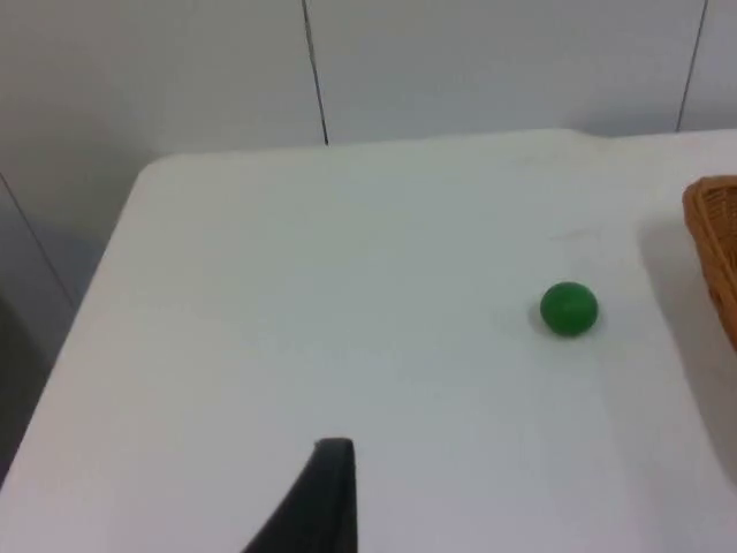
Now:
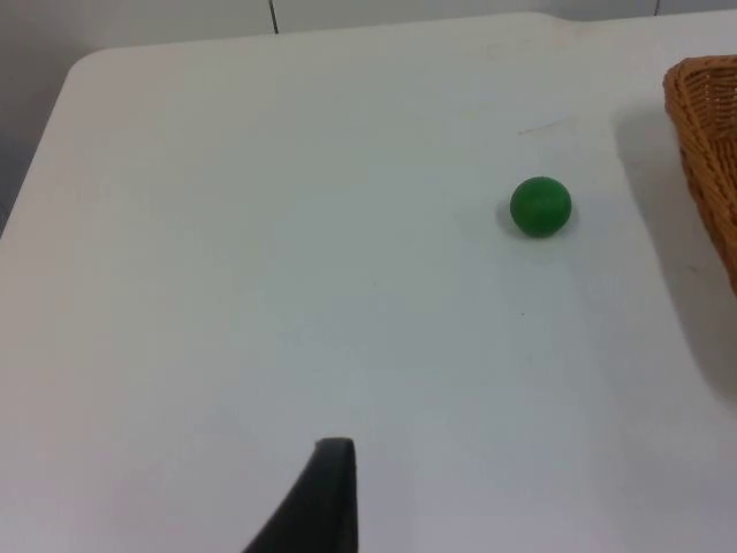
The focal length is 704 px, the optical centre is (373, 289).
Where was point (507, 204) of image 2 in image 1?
[537, 306]
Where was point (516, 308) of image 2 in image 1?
[547, 403]
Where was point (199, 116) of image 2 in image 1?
[254, 218]
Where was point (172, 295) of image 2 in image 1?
[226, 382]
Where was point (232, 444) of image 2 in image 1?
hidden
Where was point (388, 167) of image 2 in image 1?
[426, 268]
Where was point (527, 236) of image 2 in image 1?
[557, 335]
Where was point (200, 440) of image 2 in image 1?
[249, 520]
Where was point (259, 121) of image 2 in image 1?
[309, 223]
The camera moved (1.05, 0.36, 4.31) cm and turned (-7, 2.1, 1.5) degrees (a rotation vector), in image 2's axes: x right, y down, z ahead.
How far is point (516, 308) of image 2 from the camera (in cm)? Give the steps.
Match in image 1: (547, 403)
Lens distortion: small
With the camera's turn undone = (547, 403) rotated by (7, -2.1, -1.5) degrees = (520, 311)
Shift in x = 520 - 516 = 4 px, too small to triangulate
Depth by eye ≈ 48.9 cm
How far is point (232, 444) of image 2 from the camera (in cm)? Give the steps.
Match in image 1: hidden, so can't triangulate
Depth by eye ≈ 43.3 cm
